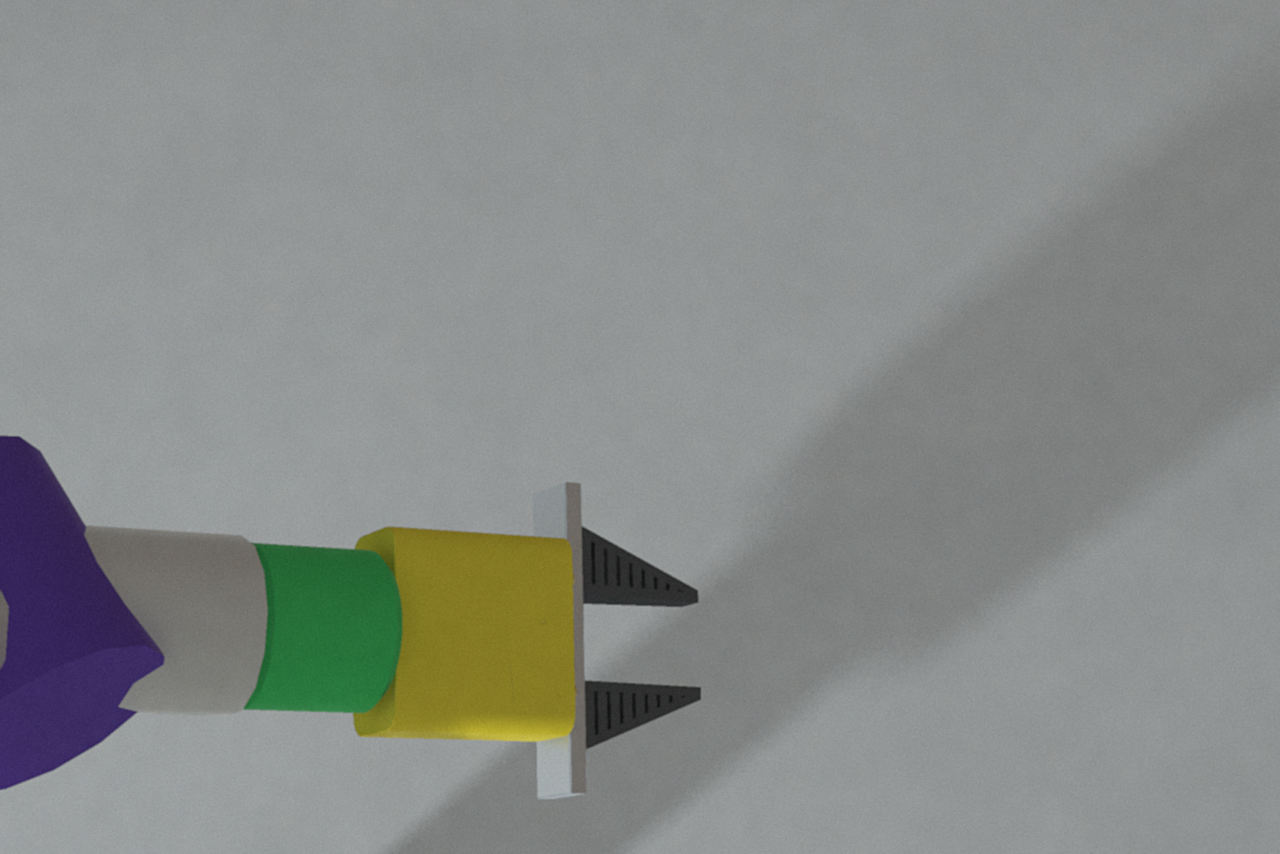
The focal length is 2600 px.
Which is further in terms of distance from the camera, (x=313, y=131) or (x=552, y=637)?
(x=313, y=131)

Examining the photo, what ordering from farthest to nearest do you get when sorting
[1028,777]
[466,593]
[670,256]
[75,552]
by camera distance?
[670,256] > [1028,777] > [466,593] > [75,552]

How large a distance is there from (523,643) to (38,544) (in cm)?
15.3

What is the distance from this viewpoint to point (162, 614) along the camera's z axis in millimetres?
710

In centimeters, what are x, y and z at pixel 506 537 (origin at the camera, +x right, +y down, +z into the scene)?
(-4.0, 3.3, 78.0)

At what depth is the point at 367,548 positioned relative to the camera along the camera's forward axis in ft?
2.547

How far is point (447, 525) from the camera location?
43.35 inches

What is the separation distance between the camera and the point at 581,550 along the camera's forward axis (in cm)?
79.4

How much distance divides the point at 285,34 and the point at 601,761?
14.85 inches

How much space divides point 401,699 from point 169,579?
0.260 feet

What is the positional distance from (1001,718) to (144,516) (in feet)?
1.210

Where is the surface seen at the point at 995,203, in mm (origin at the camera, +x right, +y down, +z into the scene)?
(160, -101, 1170)

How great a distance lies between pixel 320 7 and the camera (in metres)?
1.206

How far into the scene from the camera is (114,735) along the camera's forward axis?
3.480 ft

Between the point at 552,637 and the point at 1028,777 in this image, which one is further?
the point at 1028,777

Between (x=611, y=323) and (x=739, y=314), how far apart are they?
2.22 inches

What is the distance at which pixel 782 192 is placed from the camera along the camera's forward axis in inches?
46.08

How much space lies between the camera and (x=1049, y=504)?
1.110m

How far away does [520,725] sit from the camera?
769 mm

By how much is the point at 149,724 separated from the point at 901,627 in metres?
0.313

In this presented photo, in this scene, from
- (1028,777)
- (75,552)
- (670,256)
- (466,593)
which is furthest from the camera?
(670,256)

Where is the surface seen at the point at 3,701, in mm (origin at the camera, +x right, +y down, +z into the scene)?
(-164, 71, 671)

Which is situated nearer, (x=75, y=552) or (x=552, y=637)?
(x=75, y=552)
